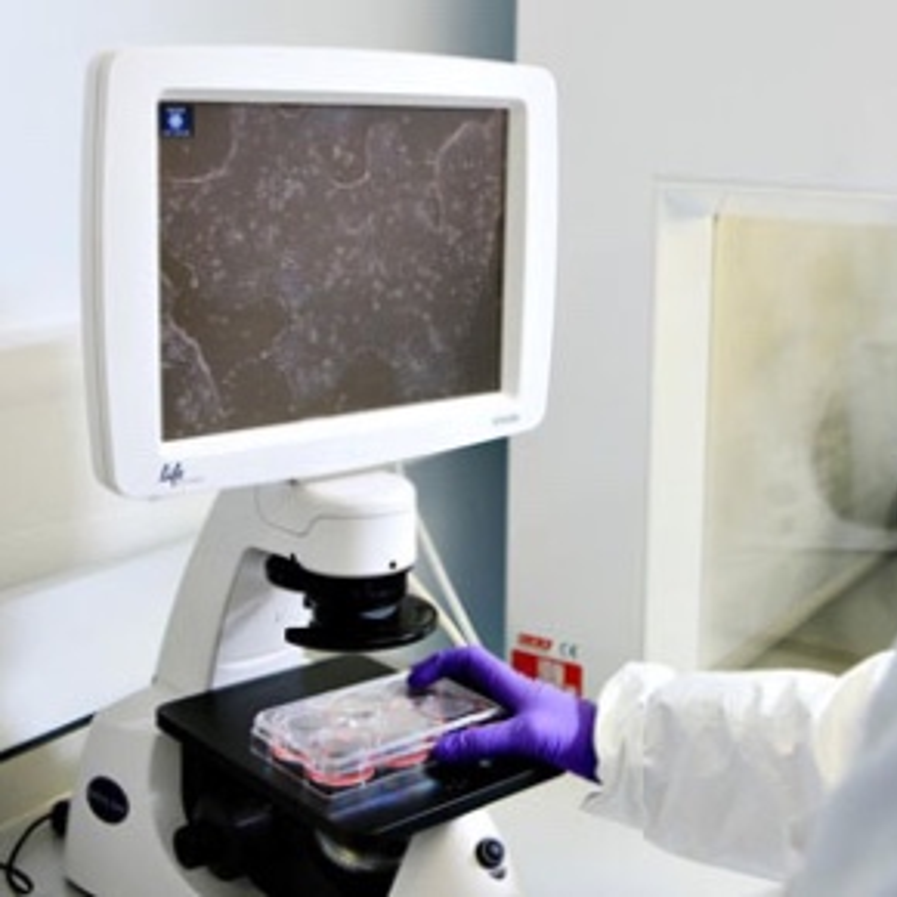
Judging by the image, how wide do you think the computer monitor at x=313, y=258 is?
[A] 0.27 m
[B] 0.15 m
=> [A] 0.27 m
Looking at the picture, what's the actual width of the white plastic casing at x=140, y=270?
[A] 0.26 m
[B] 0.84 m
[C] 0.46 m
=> [A] 0.26 m
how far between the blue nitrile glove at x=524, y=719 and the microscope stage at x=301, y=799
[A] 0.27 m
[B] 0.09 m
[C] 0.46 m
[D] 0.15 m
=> [D] 0.15 m
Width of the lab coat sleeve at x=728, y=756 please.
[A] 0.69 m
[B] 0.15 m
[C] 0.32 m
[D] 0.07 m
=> [B] 0.15 m
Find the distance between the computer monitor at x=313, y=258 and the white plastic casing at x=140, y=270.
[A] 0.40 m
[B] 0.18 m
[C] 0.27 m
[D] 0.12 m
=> [D] 0.12 m
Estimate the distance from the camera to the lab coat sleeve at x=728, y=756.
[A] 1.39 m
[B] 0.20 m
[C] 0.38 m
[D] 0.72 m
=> [A] 1.39 m
